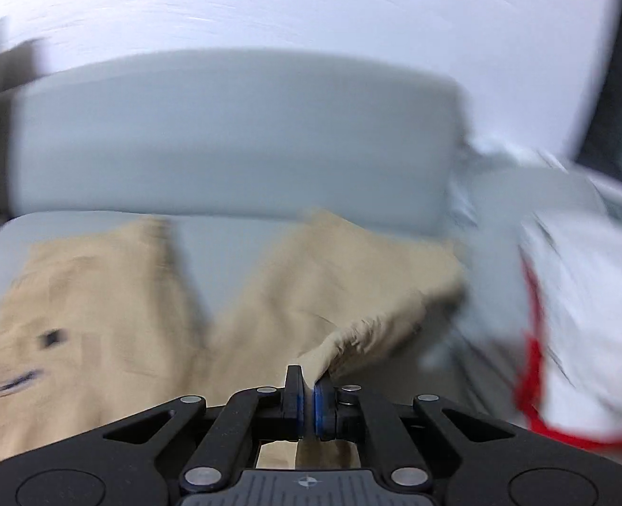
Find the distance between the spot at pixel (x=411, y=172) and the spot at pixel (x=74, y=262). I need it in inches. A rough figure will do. 20
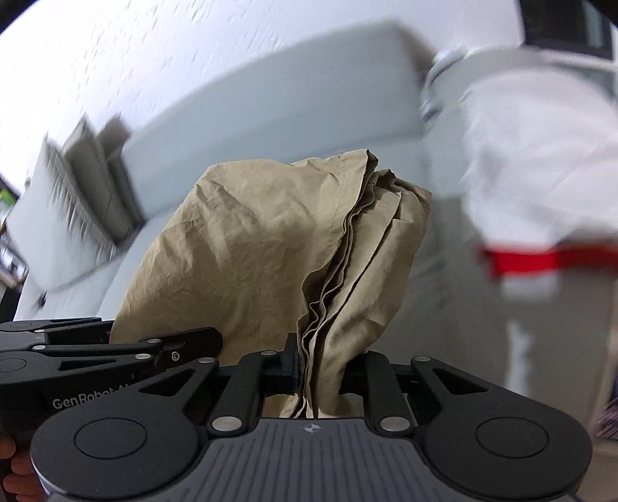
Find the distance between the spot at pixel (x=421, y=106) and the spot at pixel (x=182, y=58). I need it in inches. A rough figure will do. 23
